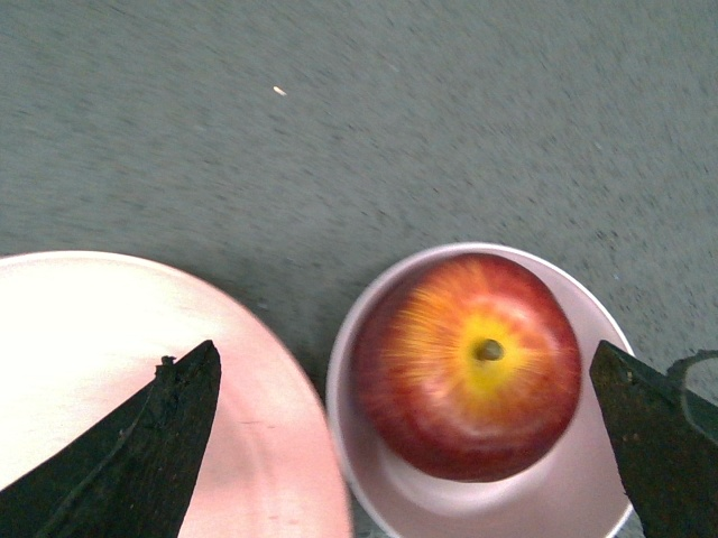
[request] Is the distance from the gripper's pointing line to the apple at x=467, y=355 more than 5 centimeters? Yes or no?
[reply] No.
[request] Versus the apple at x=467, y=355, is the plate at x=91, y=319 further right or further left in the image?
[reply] Left.
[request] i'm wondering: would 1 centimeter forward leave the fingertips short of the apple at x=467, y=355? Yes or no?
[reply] Yes.
